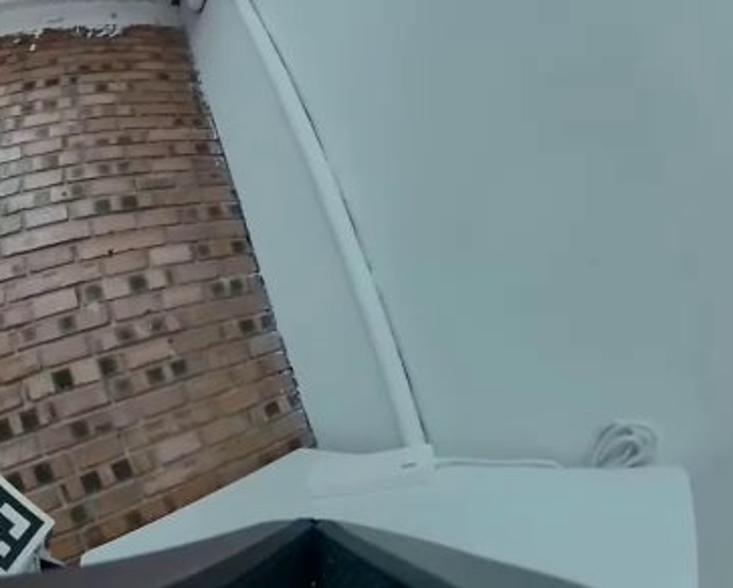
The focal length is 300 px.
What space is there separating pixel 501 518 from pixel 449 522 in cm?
6.2

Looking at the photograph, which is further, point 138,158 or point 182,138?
point 182,138

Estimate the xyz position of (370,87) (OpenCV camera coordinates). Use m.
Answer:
(0.015, -0.344, 0.489)

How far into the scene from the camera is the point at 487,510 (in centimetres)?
29.7

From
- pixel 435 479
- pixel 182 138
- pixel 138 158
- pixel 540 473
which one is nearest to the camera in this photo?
pixel 540 473

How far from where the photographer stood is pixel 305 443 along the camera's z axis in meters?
0.775

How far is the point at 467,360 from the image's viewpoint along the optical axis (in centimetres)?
44.0

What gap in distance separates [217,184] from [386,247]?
64.2cm

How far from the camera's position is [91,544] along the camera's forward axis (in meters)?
0.347

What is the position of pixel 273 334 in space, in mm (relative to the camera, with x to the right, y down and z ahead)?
(-260, 108, 826)

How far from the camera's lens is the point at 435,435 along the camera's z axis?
0.490m

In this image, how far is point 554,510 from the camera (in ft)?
0.850

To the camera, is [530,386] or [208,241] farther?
[208,241]

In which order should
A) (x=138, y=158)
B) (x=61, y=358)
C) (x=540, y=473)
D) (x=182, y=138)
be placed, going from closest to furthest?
(x=540, y=473) < (x=61, y=358) < (x=138, y=158) < (x=182, y=138)

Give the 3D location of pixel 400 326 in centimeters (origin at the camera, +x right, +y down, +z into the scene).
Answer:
(5.9, 5.4, 52.2)

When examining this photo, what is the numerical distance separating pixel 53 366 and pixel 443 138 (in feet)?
2.791

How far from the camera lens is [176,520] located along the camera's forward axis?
1.382 feet

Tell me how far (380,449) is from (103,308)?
71.7cm

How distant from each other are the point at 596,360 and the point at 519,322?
10.3 centimetres

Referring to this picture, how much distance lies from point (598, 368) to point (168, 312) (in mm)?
833

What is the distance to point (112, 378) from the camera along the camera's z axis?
1.709 feet

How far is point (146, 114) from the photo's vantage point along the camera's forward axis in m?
0.786
